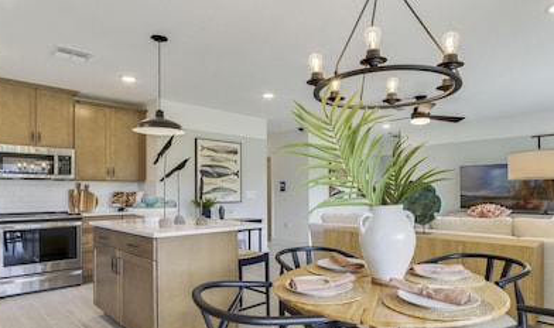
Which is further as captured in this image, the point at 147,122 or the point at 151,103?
the point at 151,103

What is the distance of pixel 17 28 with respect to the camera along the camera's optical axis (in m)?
3.17

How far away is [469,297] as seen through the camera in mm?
1260

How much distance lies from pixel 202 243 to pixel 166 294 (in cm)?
42

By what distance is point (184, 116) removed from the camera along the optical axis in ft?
18.2

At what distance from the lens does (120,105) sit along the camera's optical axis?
5547 mm

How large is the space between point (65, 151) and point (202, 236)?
3.14m

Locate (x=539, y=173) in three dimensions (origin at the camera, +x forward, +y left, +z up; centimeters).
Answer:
(341, -257, -10)

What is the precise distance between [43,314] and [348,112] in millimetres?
3486

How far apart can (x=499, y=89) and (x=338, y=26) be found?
3.09m

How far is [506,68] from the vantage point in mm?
3997

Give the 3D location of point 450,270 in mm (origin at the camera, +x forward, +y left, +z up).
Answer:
(1687, -853, -528)

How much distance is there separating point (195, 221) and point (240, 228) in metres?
0.57

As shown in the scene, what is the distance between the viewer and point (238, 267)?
280cm

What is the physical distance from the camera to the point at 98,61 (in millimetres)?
3886

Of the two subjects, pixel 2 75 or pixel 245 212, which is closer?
pixel 2 75

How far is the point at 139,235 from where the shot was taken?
2551 mm

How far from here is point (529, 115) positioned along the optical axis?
251 inches

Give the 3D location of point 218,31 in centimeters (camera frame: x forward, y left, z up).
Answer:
(318, 48, 109)

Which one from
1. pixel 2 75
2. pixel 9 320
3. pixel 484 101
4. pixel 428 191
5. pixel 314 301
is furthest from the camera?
pixel 484 101

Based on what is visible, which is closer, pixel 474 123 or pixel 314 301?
pixel 314 301

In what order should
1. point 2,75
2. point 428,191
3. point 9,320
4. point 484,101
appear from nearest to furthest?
point 428,191 → point 9,320 → point 2,75 → point 484,101

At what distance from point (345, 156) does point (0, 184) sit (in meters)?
4.82
